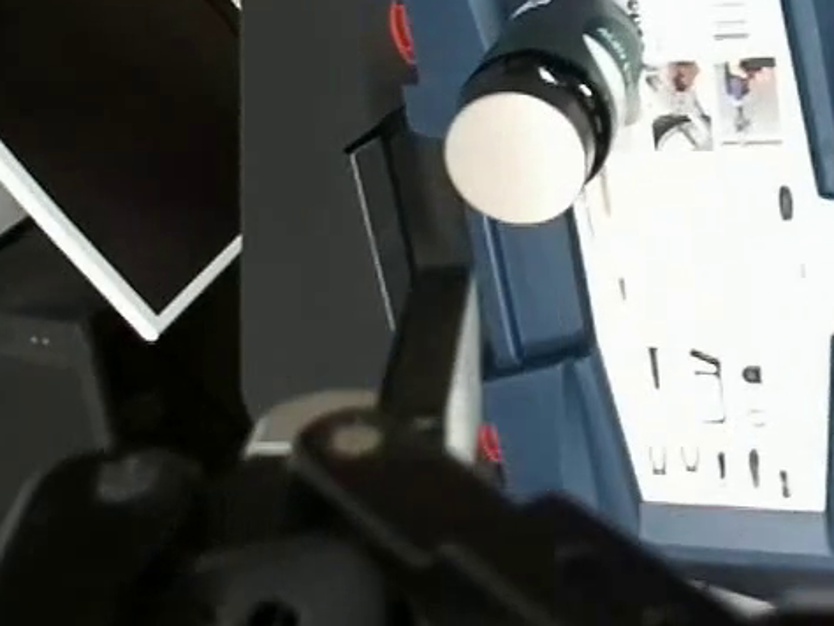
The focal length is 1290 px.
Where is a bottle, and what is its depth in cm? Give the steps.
Pixel: (548, 97)
Endpoints: (482, 60), (608, 150)
Apparent size = √((608 - 482)² + (150 - 60)²) = 155 px
Physical size ≈ 6.0 cm
Distance from the camera = focal length · physical size / apparent size = 1290 · 6.0 / 155 = 49.9 cm
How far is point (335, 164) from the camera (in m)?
0.752
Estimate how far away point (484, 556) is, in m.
0.091
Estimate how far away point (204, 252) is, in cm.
124.3
